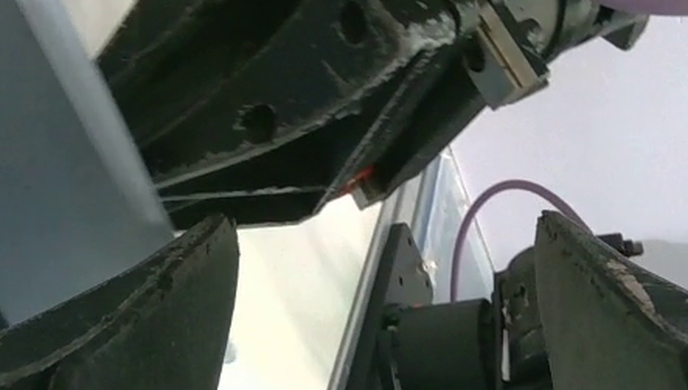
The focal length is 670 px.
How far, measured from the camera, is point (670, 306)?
0.289 feet

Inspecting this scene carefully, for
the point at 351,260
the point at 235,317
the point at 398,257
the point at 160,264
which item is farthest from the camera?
the point at 398,257

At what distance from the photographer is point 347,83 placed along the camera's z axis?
0.122 metres

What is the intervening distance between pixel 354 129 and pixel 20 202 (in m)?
0.075

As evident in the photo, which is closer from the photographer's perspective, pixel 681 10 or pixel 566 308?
pixel 566 308

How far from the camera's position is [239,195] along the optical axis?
0.569ft

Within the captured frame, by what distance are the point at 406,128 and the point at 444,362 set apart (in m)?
0.231

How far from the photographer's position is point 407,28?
10.8 centimetres

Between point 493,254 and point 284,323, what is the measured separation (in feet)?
1.499

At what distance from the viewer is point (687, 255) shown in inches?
13.52

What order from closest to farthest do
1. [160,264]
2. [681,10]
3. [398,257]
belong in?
1. [160,264]
2. [681,10]
3. [398,257]

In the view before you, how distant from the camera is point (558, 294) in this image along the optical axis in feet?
0.407

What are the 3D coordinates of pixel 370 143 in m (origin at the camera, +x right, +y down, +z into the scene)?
(0.006, -0.012, 0.157)

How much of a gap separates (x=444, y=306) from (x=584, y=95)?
0.315 meters

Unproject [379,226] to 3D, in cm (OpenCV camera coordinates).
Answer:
(2.4, 2.0, 44.5)

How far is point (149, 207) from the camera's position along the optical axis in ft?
0.510

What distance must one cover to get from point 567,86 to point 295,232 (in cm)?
37.7

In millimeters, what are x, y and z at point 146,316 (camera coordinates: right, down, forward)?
(-27, 16, 96)

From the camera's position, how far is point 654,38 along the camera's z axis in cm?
56.3

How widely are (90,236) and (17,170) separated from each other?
2.1 cm

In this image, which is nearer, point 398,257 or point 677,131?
point 398,257

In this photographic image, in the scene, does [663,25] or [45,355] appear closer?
[45,355]

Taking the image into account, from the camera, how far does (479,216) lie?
28.07 inches
